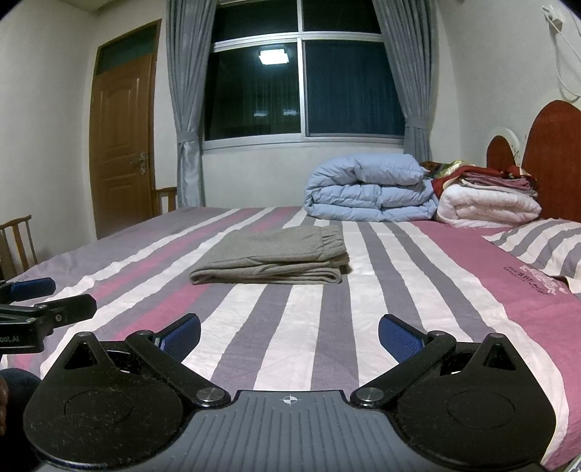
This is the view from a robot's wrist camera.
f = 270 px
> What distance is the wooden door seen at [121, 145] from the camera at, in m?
Roughly 1.79 metres.
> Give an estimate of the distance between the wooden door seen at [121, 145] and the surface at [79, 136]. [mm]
Looks like 525 millimetres.
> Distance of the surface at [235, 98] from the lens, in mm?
About 1759 millimetres.
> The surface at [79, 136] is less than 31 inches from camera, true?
no
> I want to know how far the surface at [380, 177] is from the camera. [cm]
Estimated at 93 centimetres.
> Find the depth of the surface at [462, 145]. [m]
I'd estimate 1.56 metres.
